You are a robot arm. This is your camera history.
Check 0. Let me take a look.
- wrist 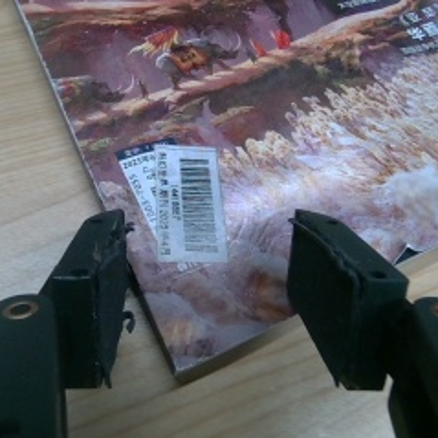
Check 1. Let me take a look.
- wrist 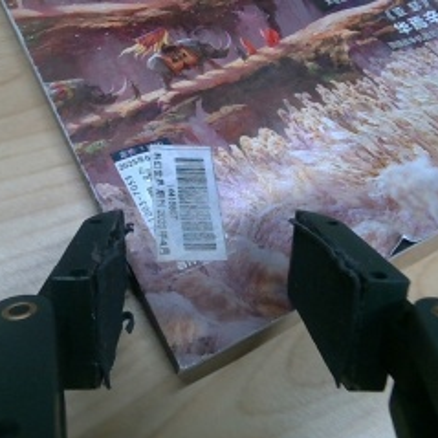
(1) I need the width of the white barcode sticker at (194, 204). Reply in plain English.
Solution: It's about 2 centimetres across.
